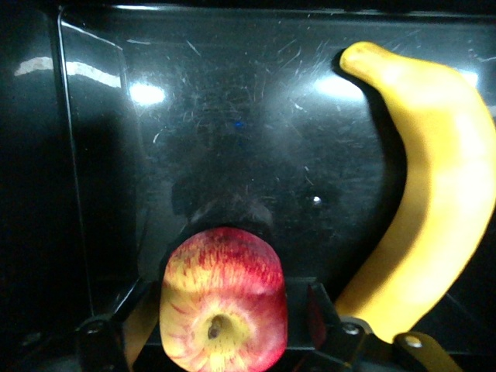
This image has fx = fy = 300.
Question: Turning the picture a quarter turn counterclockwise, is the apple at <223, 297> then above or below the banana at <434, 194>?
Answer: Below

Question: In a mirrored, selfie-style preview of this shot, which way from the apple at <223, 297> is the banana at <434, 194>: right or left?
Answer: Left

